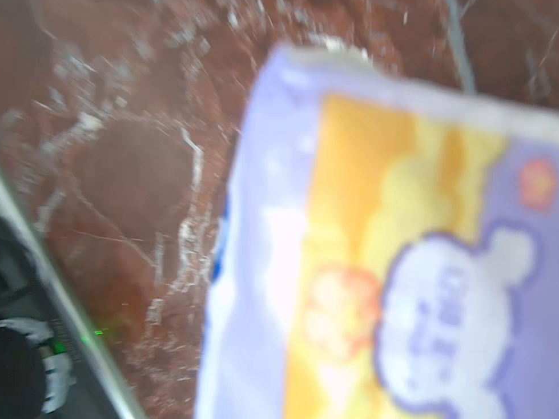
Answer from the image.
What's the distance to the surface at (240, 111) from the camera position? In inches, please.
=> 10.0 inches from the camera.
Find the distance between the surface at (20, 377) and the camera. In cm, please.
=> That's 25.9 centimeters.
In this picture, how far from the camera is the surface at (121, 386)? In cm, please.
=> Somewhere near 27.7 centimeters.
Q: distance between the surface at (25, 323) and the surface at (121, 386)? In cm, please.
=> It's about 7.2 centimeters.
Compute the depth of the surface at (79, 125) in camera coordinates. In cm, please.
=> Looks like 29.5 centimeters.
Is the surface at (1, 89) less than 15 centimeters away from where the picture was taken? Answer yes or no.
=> No.
